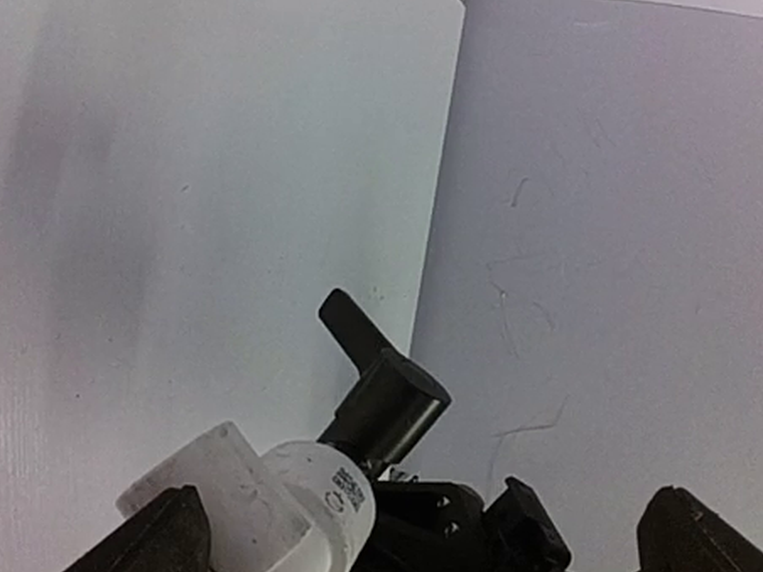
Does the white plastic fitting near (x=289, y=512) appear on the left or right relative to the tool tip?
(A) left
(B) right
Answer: (A) left
